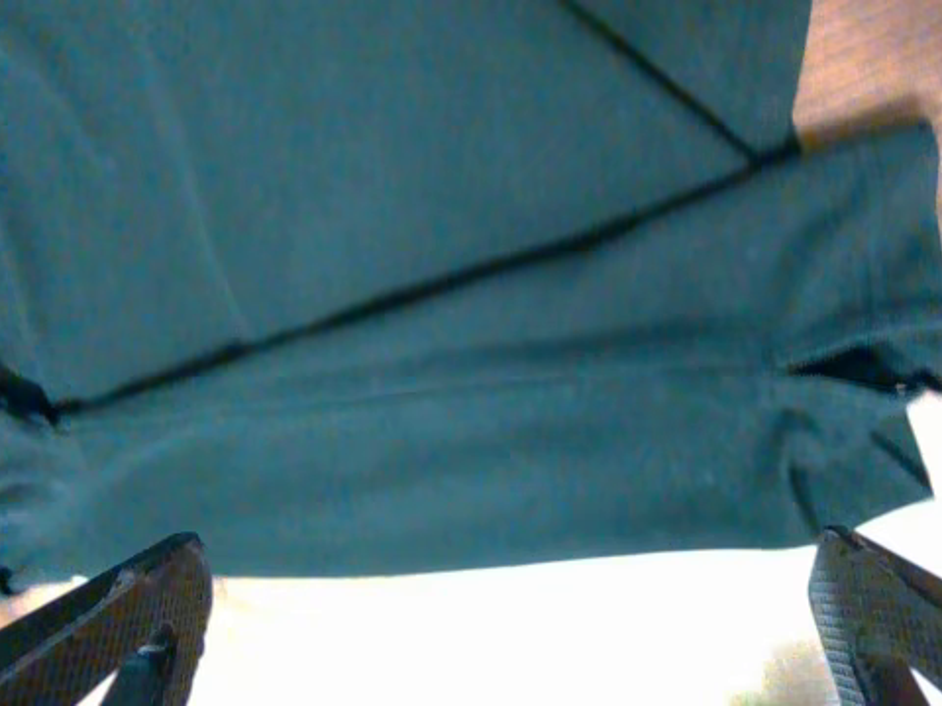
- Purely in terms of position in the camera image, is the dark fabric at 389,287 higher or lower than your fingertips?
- Higher.
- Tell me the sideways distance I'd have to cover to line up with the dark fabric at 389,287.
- Left by 49 mm.
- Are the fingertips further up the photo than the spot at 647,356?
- No.
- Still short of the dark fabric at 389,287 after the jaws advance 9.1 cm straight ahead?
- Yes.
